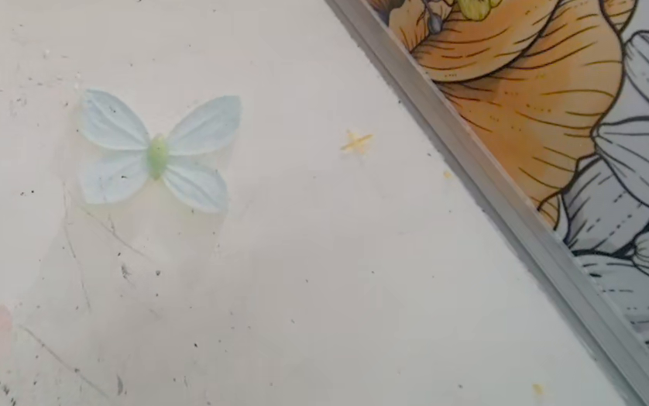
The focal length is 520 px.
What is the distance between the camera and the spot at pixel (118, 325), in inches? Roughly 9.3 in.
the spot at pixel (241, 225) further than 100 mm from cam Yes
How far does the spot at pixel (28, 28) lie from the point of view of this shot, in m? Somewhere near 0.313 m.
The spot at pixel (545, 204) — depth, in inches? Somewhere near 16.3 in.
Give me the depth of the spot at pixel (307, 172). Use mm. Looks like 317 mm.
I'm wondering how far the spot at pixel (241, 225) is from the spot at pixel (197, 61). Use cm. About 11.9 cm.
